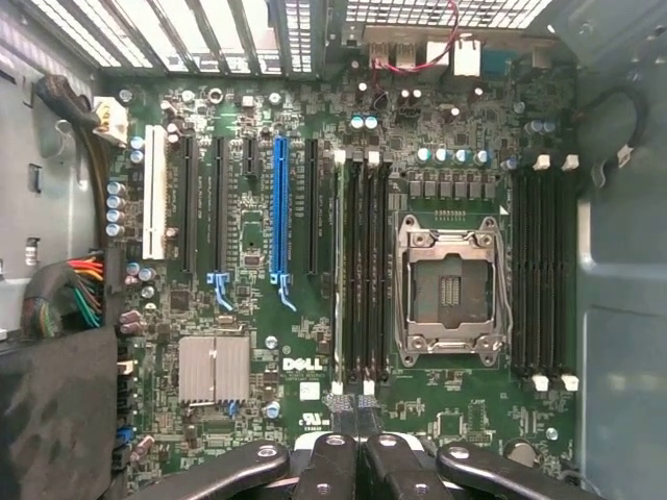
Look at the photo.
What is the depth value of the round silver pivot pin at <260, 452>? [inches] It's 3.3in away.
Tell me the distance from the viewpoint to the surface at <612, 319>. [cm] Close to 25.5cm.
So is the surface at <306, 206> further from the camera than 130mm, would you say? Yep.
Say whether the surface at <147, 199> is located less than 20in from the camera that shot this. Yep.
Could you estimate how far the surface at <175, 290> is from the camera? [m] Approximately 0.274m.
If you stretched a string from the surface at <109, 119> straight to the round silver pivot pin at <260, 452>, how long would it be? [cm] I'd say 24.3cm.
